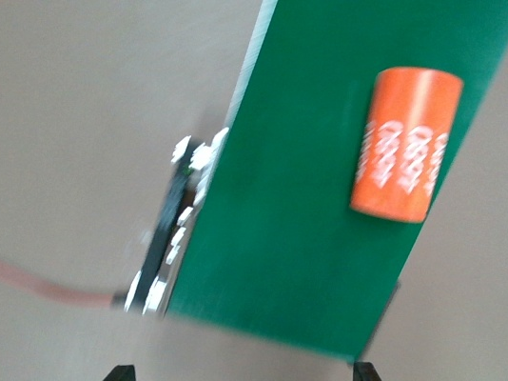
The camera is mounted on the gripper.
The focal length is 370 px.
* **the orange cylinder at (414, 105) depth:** 20.6cm
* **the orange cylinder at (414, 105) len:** 8.6cm
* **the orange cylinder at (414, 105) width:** 4.7cm
